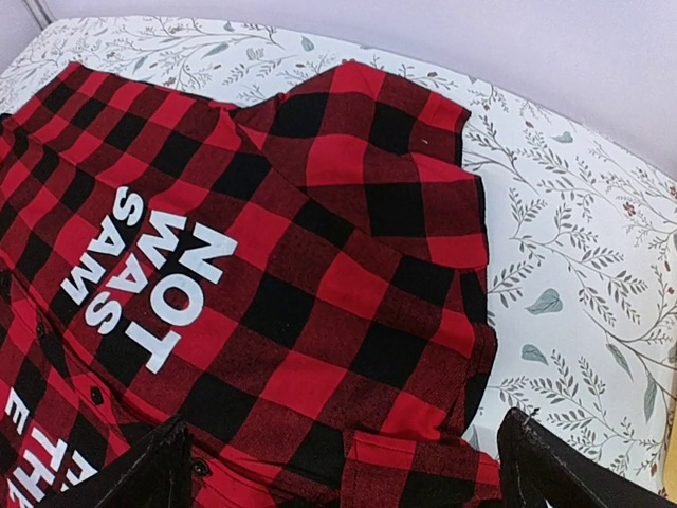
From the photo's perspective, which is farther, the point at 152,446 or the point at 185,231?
the point at 185,231

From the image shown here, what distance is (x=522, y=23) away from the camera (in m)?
0.25

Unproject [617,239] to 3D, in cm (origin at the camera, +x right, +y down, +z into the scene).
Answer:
(23.7, -1.0, 24.5)

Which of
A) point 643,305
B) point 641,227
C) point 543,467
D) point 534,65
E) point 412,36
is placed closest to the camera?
point 543,467

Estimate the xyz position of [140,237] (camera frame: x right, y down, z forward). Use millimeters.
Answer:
(-150, -11, 243)

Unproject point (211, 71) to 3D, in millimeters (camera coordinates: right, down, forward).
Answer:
(-132, -184, 320)

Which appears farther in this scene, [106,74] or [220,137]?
[106,74]

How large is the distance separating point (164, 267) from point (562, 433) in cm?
29.8

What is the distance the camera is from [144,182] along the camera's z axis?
0.27 m

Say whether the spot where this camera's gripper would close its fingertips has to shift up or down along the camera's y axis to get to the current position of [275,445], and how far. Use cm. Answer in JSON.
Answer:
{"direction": "down", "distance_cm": 6.1}

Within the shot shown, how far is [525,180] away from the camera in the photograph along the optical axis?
0.27m

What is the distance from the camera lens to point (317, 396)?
20.1cm

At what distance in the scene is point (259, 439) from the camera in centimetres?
19.0

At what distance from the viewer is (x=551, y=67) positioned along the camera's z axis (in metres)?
0.27

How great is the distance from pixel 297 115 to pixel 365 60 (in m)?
0.12

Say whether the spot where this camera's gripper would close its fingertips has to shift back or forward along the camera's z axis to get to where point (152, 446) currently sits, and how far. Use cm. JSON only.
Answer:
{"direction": "back", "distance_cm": 2.1}

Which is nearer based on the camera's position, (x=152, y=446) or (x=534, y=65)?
(x=152, y=446)

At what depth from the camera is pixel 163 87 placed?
0.31 m

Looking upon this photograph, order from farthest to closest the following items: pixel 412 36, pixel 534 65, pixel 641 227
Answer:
pixel 412 36, pixel 534 65, pixel 641 227

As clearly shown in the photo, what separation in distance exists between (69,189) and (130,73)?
6.30 inches

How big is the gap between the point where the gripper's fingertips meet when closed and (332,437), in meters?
0.12

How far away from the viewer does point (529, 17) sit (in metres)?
0.24

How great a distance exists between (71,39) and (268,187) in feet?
1.59

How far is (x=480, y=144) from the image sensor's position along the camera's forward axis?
0.28 m

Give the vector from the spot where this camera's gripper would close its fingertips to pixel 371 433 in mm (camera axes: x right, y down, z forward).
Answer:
(17, 55, 101)

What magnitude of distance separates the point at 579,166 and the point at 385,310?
230 mm

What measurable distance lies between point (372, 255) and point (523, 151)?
6.69 inches
